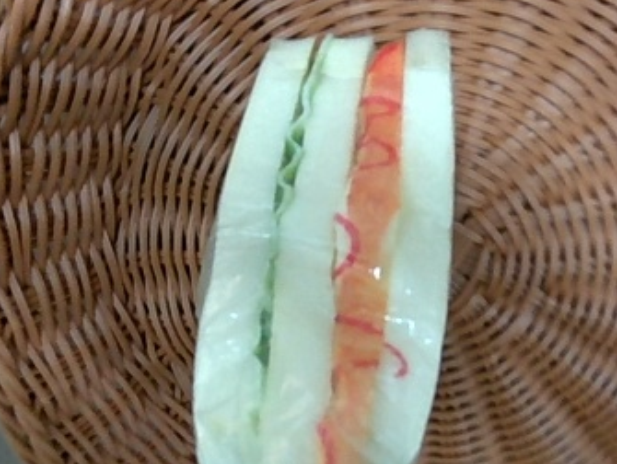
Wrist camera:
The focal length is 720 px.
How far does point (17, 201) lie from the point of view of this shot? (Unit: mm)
about 231 mm
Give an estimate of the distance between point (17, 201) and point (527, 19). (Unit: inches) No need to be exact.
about 7 in
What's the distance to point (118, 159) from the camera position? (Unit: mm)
about 252 mm
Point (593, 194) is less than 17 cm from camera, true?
no
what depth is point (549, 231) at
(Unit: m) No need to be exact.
about 0.23 m
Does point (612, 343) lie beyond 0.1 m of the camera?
yes
